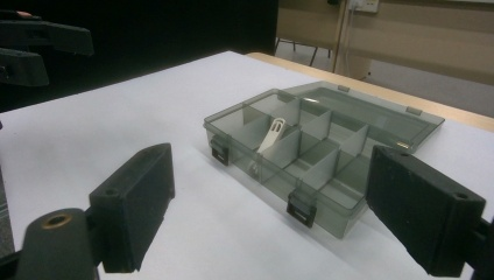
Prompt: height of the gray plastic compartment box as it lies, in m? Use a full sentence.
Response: As it sits, the gray plastic compartment box is 0.04 metres tall.

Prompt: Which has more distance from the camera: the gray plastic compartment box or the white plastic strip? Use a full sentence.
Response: Of the white plastic strip and the gray plastic compartment box, the one sitting further away is the white plastic strip.

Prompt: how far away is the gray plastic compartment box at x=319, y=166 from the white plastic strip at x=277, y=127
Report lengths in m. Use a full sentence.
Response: The Euclidean distance from the white plastic strip at x=277, y=127 to the gray plastic compartment box at x=319, y=166 measures 0.08 metres.

